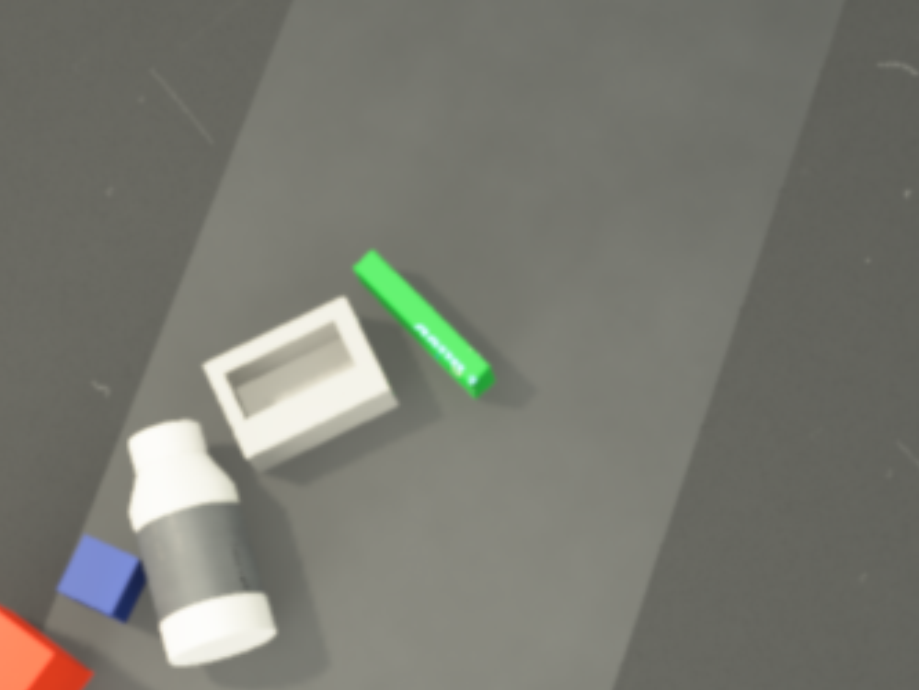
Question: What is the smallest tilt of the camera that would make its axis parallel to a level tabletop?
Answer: 73°.

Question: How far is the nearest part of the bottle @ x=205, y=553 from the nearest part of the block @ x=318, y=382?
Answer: 0.4 inches.

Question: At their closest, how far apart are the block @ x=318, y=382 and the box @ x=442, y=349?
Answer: 0.4 inches.

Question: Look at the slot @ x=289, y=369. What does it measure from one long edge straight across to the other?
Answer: 0.9 inches.

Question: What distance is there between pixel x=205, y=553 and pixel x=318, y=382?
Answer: 3.8 inches.

